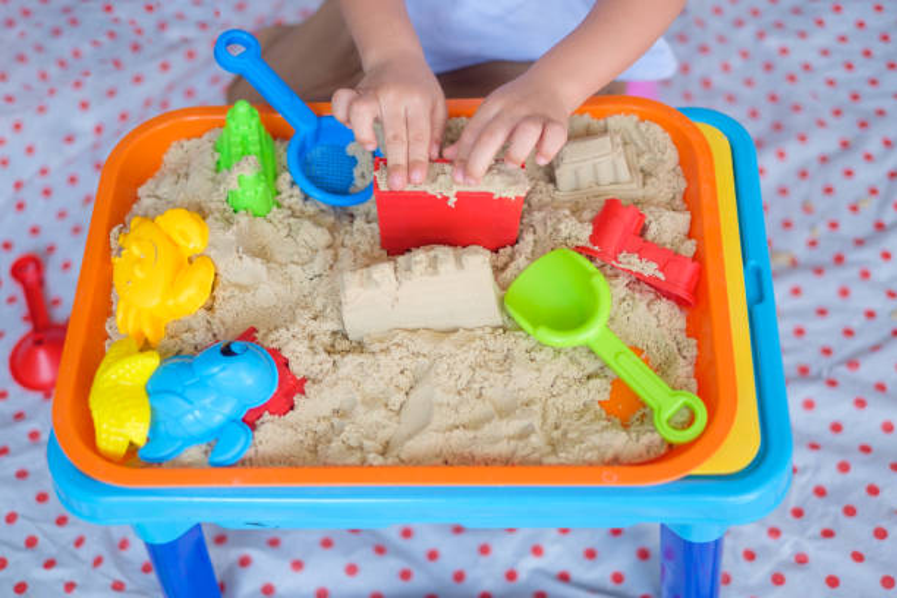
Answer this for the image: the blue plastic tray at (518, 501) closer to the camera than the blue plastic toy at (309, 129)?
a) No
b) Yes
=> b
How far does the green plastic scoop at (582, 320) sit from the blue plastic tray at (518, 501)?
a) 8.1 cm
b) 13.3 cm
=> b
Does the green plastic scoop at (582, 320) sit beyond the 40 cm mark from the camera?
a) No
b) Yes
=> b
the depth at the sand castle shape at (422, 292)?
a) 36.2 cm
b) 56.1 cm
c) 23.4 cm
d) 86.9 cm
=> d
